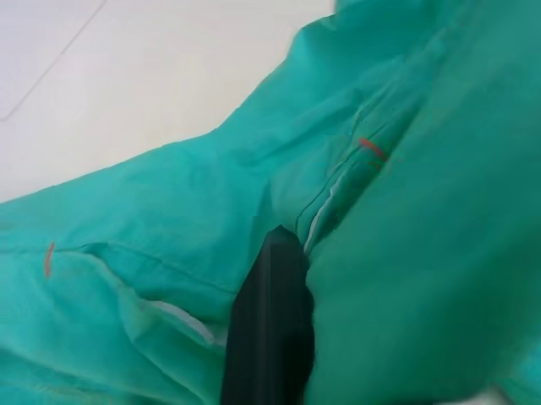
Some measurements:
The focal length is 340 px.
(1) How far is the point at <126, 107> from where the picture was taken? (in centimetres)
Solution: 20.3 centimetres.
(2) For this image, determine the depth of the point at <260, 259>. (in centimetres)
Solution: 7.2 centimetres.
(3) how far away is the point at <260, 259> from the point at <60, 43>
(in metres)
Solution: 0.260 metres.
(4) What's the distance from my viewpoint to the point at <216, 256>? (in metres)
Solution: 0.103 metres.
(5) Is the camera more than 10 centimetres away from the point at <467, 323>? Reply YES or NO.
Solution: NO.
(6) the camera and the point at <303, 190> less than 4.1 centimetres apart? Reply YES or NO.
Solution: NO.
